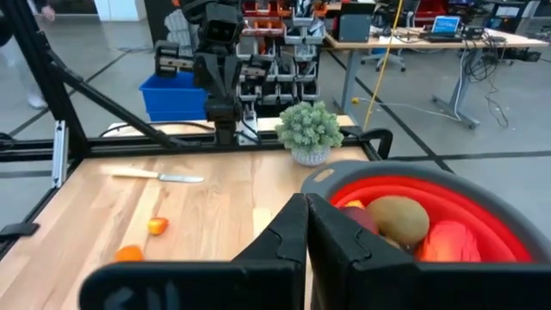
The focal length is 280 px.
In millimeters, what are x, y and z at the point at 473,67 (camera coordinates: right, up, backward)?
(1844, 827, -2576)

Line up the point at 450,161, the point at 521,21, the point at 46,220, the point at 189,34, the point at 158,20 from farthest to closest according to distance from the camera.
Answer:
the point at 521,21
the point at 158,20
the point at 189,34
the point at 450,161
the point at 46,220

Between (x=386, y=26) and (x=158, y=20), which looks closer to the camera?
(x=386, y=26)

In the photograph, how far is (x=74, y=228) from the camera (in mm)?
512

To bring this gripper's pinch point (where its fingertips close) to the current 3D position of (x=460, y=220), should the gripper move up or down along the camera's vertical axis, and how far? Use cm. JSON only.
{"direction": "down", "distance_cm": 5.2}

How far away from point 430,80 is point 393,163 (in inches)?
160.13

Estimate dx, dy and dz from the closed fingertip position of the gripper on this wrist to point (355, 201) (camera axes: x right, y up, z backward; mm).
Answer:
(76, -32, -200)

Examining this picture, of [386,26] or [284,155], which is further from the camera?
[386,26]

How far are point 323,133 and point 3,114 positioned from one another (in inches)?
138.80

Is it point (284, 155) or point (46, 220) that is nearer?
point (46, 220)

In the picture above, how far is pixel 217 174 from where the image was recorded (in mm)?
653

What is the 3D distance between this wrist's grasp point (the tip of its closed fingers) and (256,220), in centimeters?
44.4

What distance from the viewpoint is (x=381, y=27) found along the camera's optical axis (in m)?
2.540

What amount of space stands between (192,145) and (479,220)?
61.0cm

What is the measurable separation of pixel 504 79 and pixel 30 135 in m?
5.534

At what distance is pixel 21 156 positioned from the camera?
0.680 m

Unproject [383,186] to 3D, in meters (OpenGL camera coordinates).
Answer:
(0.126, -0.036, -0.327)

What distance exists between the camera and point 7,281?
427 millimetres

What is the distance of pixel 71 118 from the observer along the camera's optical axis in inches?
25.03

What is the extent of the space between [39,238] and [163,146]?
1.009 ft

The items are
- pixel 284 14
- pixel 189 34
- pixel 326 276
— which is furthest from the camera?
pixel 189 34

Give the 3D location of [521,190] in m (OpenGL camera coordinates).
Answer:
(1.717, -0.244, -1.934)

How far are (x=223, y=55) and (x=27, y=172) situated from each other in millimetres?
2316

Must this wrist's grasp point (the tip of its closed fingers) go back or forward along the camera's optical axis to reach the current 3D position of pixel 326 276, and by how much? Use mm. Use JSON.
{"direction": "back", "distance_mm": 34}

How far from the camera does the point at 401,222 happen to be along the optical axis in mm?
268

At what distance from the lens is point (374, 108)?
2992mm

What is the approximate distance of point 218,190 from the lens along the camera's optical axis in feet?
1.985
